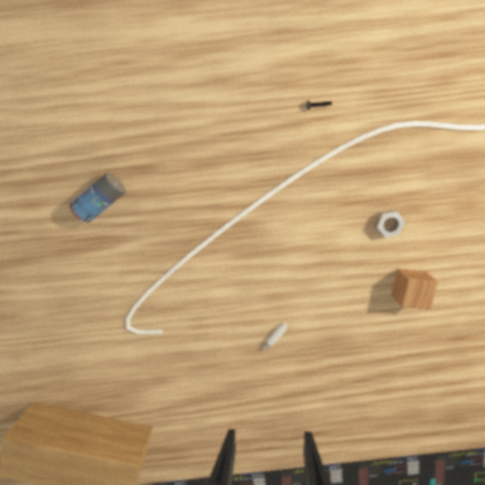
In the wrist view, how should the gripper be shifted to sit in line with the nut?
The move is 0.131m right and 0.023m up.
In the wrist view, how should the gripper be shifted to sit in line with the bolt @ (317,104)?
The move is 0.043m right and 0.148m up.
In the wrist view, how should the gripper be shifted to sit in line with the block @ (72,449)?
The move is 0.224m left and 0.220m down.
